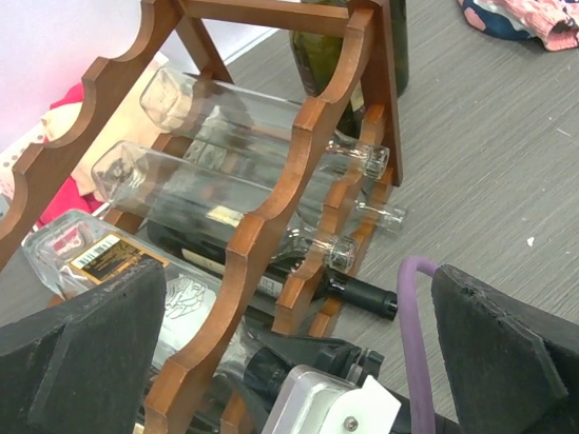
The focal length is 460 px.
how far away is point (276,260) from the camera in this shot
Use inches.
Roughly 15 in
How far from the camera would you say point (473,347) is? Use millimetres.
Roughly 110 mm
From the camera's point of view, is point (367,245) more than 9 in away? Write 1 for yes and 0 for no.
1
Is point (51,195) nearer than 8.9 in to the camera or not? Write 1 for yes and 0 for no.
0
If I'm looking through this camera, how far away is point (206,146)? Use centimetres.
Roughly 49 cm
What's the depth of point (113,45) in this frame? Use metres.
Roughly 0.66 m
